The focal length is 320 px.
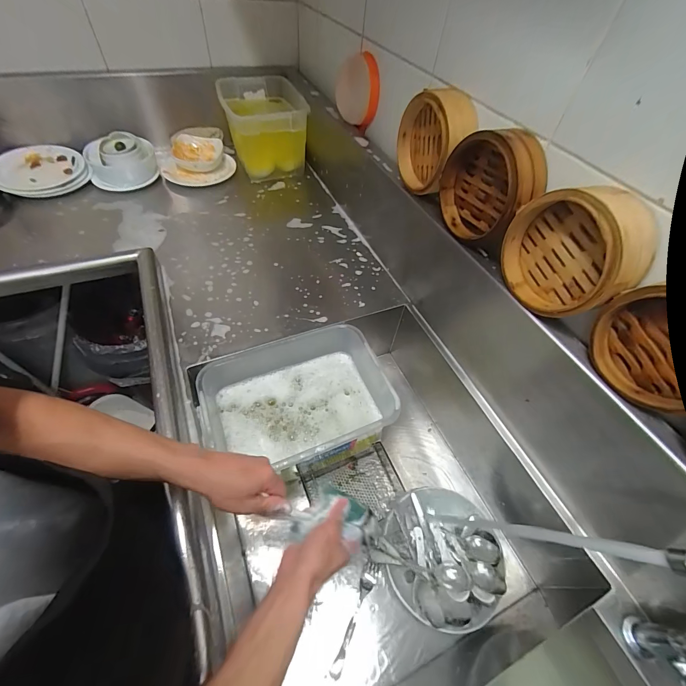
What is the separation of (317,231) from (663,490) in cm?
88.1

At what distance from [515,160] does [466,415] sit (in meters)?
0.555

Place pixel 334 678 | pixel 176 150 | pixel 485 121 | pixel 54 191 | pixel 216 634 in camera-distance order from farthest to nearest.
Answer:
1. pixel 176 150
2. pixel 54 191
3. pixel 485 121
4. pixel 334 678
5. pixel 216 634

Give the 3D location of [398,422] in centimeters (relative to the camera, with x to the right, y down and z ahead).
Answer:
(14.1, 20.1, 81.9)

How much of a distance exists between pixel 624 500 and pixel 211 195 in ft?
4.021

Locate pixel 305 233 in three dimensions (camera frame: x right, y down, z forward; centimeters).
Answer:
(-10.8, -31.4, 93.2)

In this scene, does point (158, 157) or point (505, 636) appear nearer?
point (505, 636)

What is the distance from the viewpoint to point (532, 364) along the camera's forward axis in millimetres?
775

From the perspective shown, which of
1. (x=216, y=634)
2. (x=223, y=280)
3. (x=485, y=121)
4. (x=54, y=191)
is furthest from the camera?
(x=54, y=191)

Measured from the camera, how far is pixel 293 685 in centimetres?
51.9

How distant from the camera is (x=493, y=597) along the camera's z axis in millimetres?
568

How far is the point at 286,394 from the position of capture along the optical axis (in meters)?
0.712

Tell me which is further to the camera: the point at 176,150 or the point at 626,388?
the point at 176,150

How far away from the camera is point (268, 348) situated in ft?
2.246

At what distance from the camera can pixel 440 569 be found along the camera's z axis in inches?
23.16

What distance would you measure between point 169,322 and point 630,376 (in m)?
0.803

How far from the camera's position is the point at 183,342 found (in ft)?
2.215

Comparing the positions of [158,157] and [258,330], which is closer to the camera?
[258,330]

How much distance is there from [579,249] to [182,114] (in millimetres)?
1323

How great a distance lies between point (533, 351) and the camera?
2.505 feet

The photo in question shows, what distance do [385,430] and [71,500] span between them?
633 millimetres

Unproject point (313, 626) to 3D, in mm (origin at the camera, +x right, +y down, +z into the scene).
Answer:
(-52, 504, 575)

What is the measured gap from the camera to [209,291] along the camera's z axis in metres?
0.767
